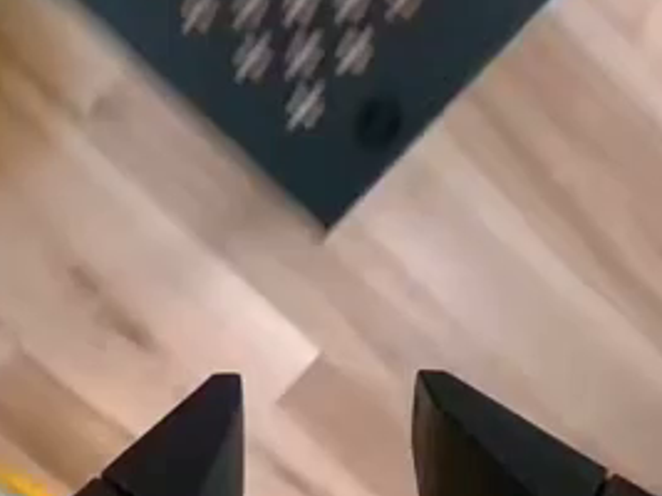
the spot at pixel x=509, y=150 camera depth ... 0.339 m
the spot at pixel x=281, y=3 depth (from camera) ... 0.178 m
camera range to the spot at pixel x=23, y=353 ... 0.356 m
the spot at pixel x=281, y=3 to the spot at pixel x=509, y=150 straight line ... 0.182 m
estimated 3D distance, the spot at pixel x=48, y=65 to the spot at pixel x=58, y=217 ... 0.065 m
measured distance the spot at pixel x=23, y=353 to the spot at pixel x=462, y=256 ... 0.201 m
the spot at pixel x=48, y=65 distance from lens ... 0.336 m
